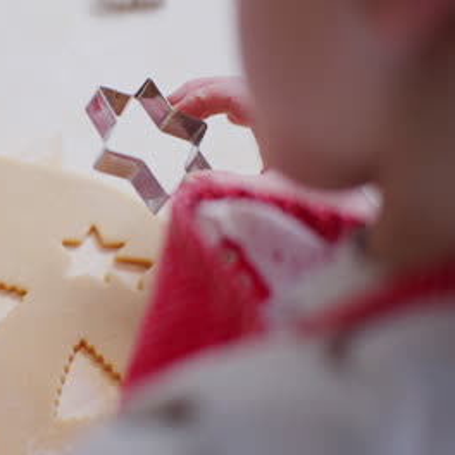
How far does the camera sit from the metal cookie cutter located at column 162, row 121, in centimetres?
Its depth is about 64.4cm.

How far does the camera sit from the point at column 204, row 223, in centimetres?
Its depth is about 51.9cm.

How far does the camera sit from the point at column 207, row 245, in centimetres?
Its depth is about 50.6cm.

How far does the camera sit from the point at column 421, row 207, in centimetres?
Its depth is about 40.8cm.

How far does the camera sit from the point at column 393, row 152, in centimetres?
Its depth is about 40.8cm.

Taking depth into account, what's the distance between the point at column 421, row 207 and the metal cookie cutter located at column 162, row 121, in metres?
I'd say 0.249m.

